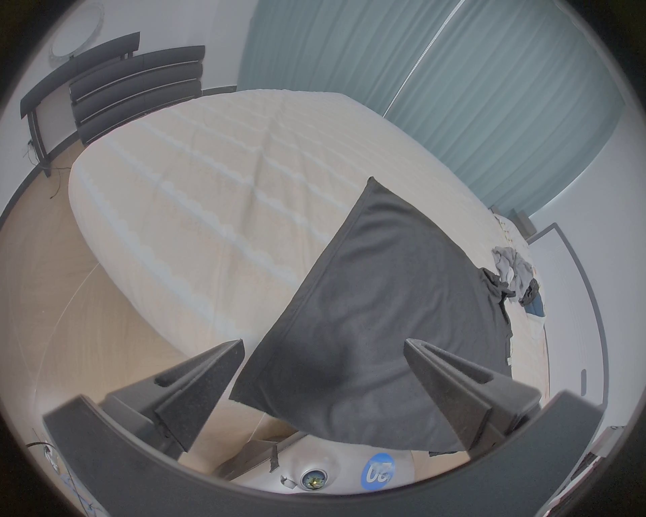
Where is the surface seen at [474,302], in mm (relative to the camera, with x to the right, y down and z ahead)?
(328, 96, 296)

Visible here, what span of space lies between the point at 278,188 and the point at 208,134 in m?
0.186

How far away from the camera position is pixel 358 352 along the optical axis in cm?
16.5

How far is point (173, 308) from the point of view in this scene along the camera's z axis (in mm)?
124

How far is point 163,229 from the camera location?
0.146m

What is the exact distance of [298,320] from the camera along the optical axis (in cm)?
16.3

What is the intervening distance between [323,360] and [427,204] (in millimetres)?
460

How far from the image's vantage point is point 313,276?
19.2 cm

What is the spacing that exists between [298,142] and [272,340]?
359 millimetres

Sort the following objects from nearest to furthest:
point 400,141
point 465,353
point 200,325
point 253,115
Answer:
point 200,325 < point 465,353 < point 253,115 < point 400,141

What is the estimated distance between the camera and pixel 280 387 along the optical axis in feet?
0.422

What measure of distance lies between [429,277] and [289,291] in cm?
23.1

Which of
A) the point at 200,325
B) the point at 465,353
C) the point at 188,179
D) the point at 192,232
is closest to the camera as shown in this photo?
the point at 200,325

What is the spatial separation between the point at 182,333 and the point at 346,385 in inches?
6.27

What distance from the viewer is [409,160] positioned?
0.577m

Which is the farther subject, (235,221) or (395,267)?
(395,267)

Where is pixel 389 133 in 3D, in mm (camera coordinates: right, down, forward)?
(329, -606, 706)

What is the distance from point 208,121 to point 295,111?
0.886ft

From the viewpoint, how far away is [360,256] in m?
0.230

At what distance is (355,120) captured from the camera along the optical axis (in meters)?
0.597

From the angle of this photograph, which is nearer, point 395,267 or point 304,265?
point 304,265

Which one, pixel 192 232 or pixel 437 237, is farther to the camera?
pixel 437 237

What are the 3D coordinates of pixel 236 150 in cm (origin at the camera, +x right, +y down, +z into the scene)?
(-14.0, -17.6, 24.0)
